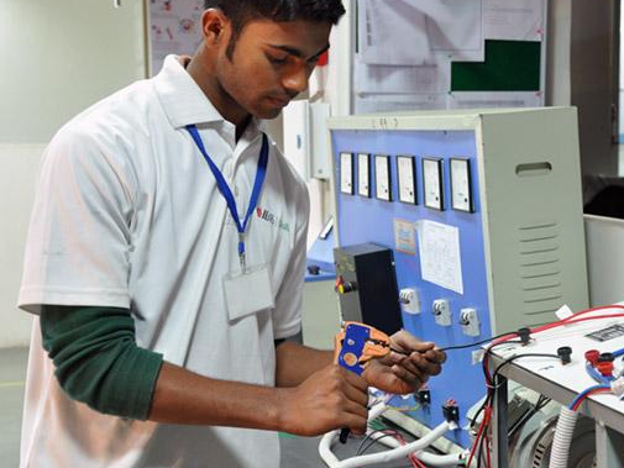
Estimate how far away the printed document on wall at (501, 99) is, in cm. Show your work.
Edge pixels: (447, 100), (542, 98)
Physical size: about 34.5 cm
Size in the image = sqrt((542 - 447)^2 + (100 - 98)^2) = 95 px
Focal length: about 830 px
Depth = focal length * physical size / size in the image = 830 * 34.5 / 95 = 301.4 cm
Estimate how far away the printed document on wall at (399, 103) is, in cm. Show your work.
Edge pixels: (353, 104), (447, 103)
Physical size: about 33.5 cm
Size in the image = sqrt((447 - 353)^2 + (104 - 103)^2) = 94 px
Depth = focal length * physical size / size in the image = 830 * 33.5 / 94 = 295.8 cm
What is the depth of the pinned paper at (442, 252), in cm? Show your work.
Edge pixels: (436, 221), (442, 287)
Physical size: about 18.7 cm
Size in the image = sqrt((442 - 436)^2 + (287 - 221)^2) = 66 px
Depth = focal length * physical size / size in the image = 830 * 18.7 / 66 = 235.2 cm
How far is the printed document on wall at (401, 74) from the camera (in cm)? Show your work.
Edge pixels: (353, 74), (449, 80)
Physical size: about 34.3 cm
Size in the image = sqrt((449 - 353)^2 + (80 - 74)^2) = 96 px
Depth = focal length * physical size / size in the image = 830 * 34.3 / 96 = 296.6 cm
